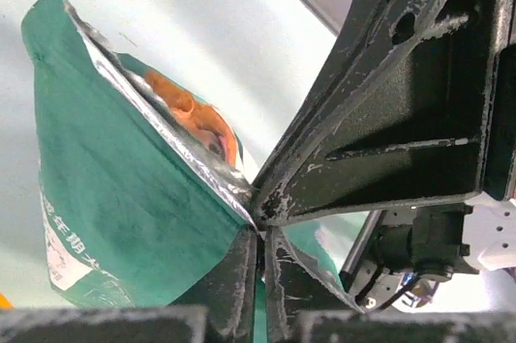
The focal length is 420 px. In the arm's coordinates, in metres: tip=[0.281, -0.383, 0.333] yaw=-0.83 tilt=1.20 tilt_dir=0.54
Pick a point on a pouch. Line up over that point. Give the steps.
Pouch: pixel (126, 193)
Going straight down, the gripper lands at: (122, 275)
Offset right in the picture ≈ -0.044 m
Offset up in the picture ≈ 0.014 m
Picture right, in the arm's axes = (cos(yaw), sin(yaw)) = (cos(-0.83), sin(-0.83)) = (0.675, -0.738)
Picture up, in the arm's axes = (-sin(yaw), cos(yaw)) = (0.738, 0.675)
Move = offset right * picture right + offset up * picture up = -0.044 * (0.675, -0.738) + 0.014 * (0.738, 0.675) = (-0.019, 0.042) m
New position = tip + move = (0.281, -0.383) + (-0.019, 0.042) = (0.262, -0.341) m
Length of the move = sqrt((-0.019)^2 + 0.042^2) = 0.046 m
Lined up before the move (within 0.02 m)? 0.046 >= 0.02, so no
